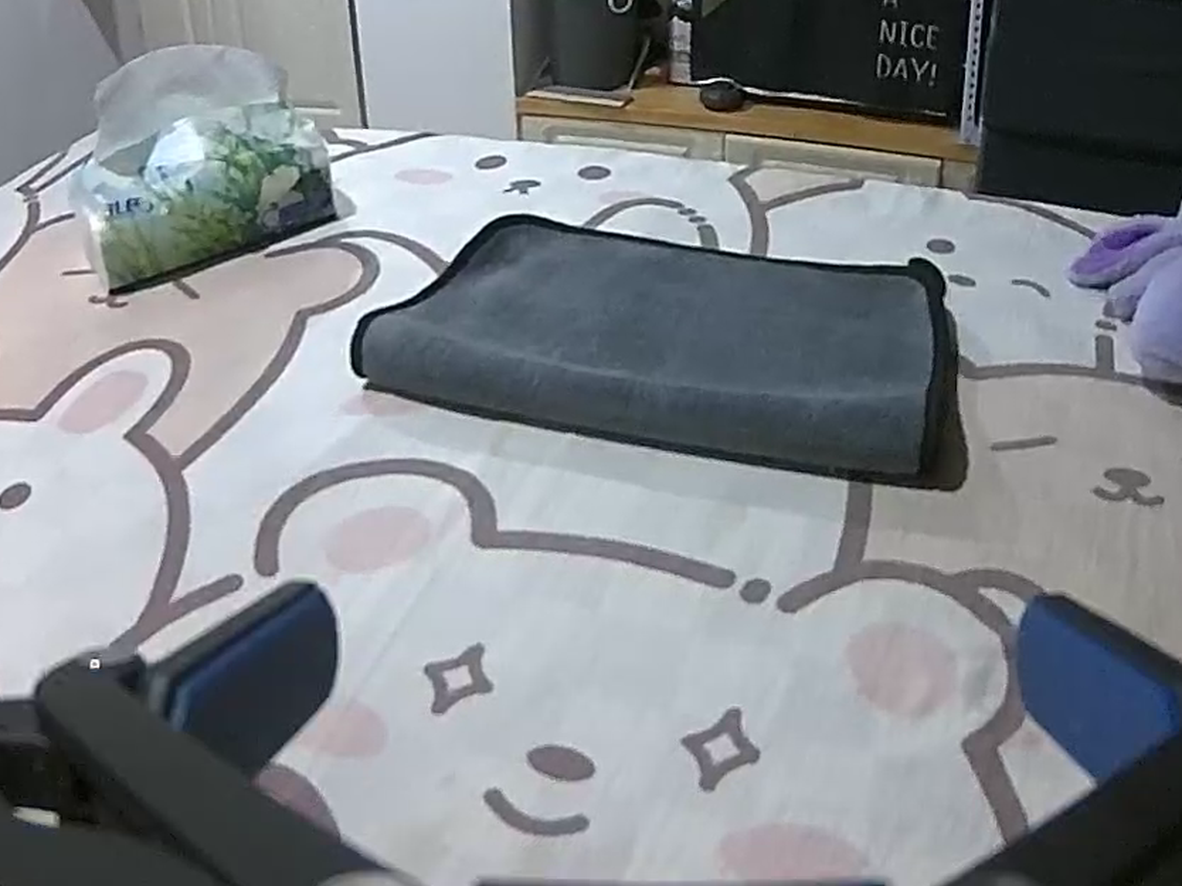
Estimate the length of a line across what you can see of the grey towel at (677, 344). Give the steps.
Real size ≈ 30.5 cm
Endpoints: (377, 311), (956, 375)
Apparent size = √((956 - 377)² + (375 - 311)²) = 583 px
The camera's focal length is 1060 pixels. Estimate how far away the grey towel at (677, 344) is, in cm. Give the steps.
Depth = focal length · real size / apparent size = 1060 · 30.5 / 583 = 55.5 cm
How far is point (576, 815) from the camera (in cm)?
32.9
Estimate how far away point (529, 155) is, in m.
0.808
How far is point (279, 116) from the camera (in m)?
0.686
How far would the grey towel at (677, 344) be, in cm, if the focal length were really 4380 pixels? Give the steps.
Depth = focal length · real size / apparent size = 4380 · 30.5 / 583 = 229.1 cm
